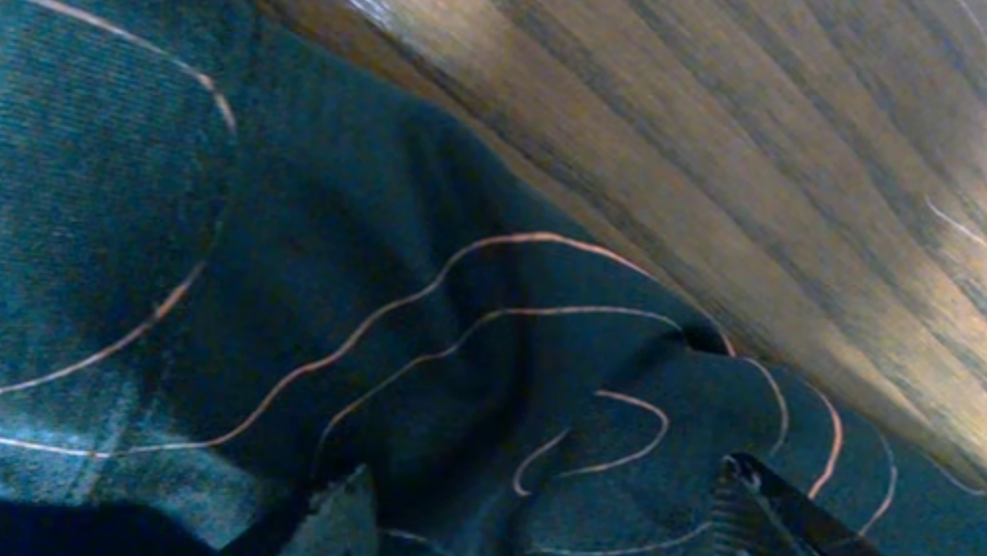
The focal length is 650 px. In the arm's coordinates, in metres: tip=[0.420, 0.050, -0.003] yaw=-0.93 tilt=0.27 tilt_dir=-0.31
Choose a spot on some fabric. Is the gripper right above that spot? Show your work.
Fabric: at (256, 297)
Spot straight below the gripper: (539, 489)
Offset right in the image ≈ -0.035 m
Offset up in the image ≈ 0.034 m
Image right, in the arm's axes = (cos(yaw), sin(yaw)) = (cos(-0.93), sin(-0.93)) = (0.598, -0.802)
Image up, in the arm's axes = (-sin(yaw), cos(yaw)) = (0.802, 0.598)
Move = offset right × image right + offset up × image up = -0.035 × (0.598, -0.802) + 0.034 × (0.802, 0.598) = (0.006, 0.048) m
Target = tip + move = (0.420, 0.050) + (0.006, 0.048) = (0.426, 0.098) m
Length of the move = √(0.006² + 0.048²) = 0.048 m
Lined up (within 0.02 m)? 0.048 ≥ 0.02, so no
